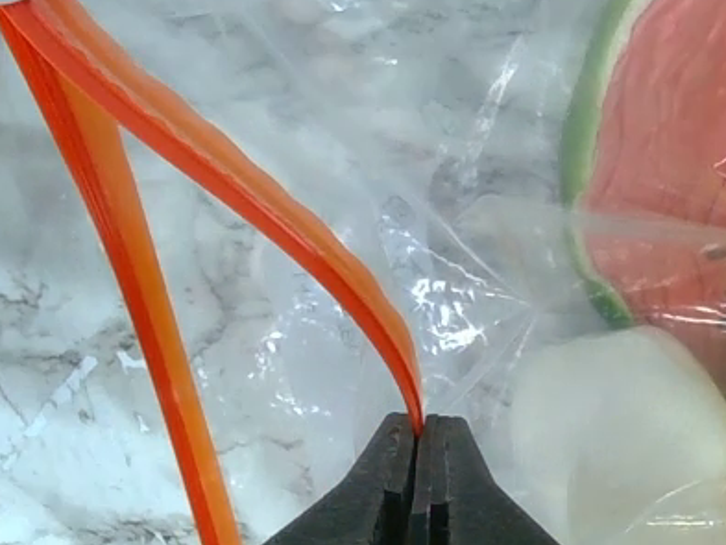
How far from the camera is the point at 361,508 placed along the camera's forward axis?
0.314 ft

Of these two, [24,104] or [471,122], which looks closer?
[471,122]

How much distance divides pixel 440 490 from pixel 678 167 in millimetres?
126

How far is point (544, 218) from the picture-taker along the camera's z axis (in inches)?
8.88

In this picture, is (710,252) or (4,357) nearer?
(710,252)

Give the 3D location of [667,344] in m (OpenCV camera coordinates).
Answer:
(0.077, 0.018, 0.193)

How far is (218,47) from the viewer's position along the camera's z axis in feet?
0.866

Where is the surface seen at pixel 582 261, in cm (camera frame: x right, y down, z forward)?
(6.2, -0.3, 22.1)

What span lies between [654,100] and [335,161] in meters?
0.100

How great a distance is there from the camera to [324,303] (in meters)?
0.268

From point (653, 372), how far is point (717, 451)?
0.083 feet

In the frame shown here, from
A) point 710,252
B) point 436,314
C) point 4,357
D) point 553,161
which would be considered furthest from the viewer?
point 4,357

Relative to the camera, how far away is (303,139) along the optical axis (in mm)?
257

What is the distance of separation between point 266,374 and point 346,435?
3.6cm

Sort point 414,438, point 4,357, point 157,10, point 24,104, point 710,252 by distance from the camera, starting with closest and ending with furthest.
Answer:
point 414,438 → point 710,252 → point 157,10 → point 24,104 → point 4,357

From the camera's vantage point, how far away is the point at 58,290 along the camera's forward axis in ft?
1.069

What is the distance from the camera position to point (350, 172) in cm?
25.2

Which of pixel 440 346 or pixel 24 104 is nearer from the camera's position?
pixel 440 346

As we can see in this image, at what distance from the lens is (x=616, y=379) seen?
0.202m

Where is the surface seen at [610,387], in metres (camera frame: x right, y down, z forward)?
(0.066, 0.030, 0.204)

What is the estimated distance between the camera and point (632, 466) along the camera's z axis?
0.200 meters

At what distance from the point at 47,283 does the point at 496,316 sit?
184 mm

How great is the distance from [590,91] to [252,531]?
0.671 ft
